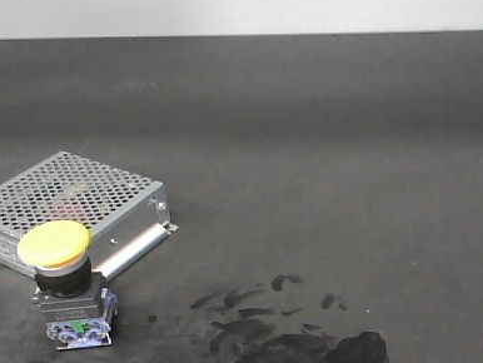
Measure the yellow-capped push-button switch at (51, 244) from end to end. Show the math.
Actual span ≈ 3.8 cm
Edges: (18, 244), (88, 244)
Span in pixels = 88 − 18 = 70 px
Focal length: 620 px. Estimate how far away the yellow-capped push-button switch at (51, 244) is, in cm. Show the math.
Distance from the camera = focal length × actual span / span in pixels = 620 × 3.8 / 70 = 33.7 cm
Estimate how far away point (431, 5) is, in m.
0.797
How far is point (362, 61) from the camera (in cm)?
73.8
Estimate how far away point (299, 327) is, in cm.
39.5
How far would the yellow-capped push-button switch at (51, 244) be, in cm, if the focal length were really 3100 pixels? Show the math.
Distance from the camera = focal length × actual span / span in pixels = 3100 × 3.8 / 70 = 168.3 cm
